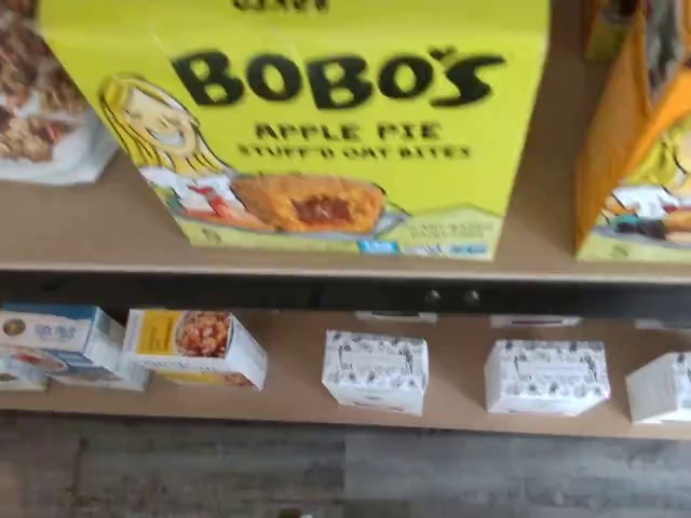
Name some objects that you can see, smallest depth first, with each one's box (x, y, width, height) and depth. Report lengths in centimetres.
yellow Bobo's box: [40, 0, 508, 259], 22.7 cm
orange box: [577, 0, 114, 262], 24.3 cm
orange box: [584, 0, 54, 60], 31.8 cm
granola bag: [0, 0, 117, 185], 32.3 cm
white patterned box: [485, 340, 125, 75], 75.5 cm
white patterned box: [323, 330, 106, 85], 78.3 cm
white and yellow box: [626, 353, 65, 70], 79.3 cm
white and yellow box: [125, 310, 143, 80], 79.5 cm
blue and white box: [0, 304, 149, 87], 81.4 cm
white and yellow box: [0, 354, 48, 37], 91.5 cm

